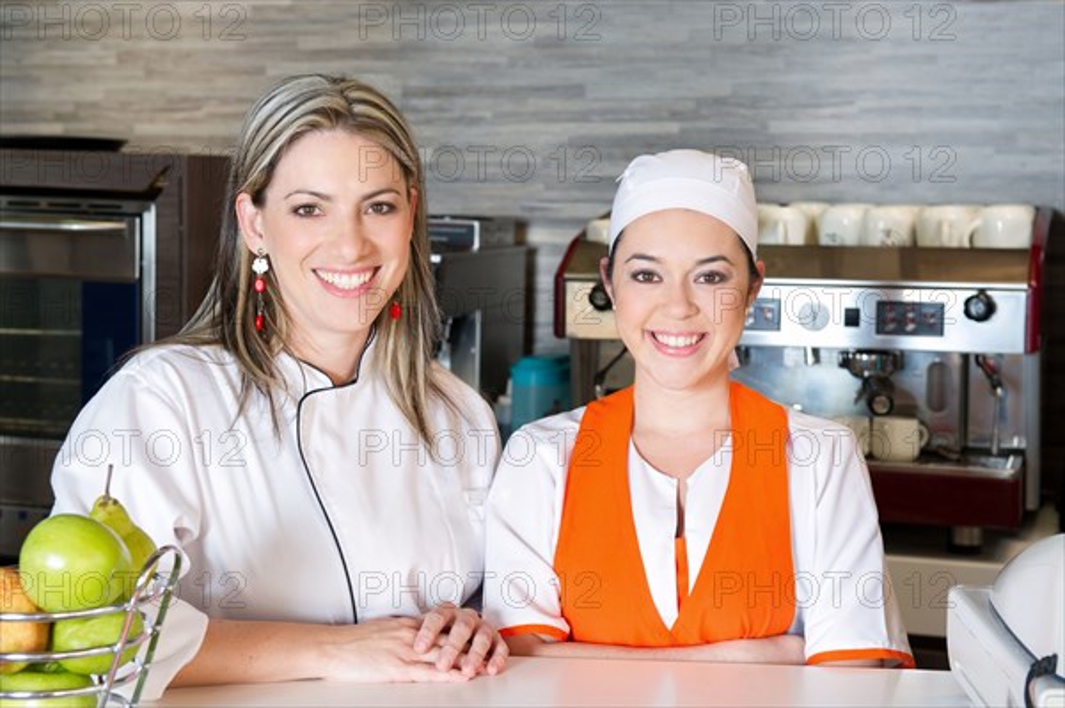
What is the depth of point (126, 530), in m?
1.274
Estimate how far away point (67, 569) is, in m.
1.169
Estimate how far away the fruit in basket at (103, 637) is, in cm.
117.8
